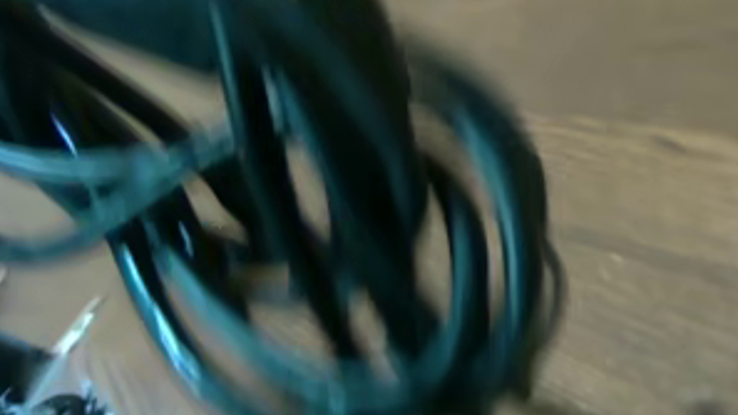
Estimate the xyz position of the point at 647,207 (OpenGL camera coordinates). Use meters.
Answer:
(0.152, -0.001, -0.425)

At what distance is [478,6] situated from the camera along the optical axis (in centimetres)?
69.7

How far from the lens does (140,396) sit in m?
0.773

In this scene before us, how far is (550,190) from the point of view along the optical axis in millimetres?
494

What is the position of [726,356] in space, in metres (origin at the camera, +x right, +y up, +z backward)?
(0.159, -0.067, -0.342)

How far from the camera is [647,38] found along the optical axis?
498 millimetres

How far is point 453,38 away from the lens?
69.7cm

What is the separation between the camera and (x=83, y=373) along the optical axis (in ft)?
2.951

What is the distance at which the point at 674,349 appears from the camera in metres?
0.365

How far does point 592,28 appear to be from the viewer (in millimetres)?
548

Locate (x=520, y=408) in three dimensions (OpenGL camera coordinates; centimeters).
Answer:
(8.0, -10.4, -42.1)

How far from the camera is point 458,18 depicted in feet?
2.340
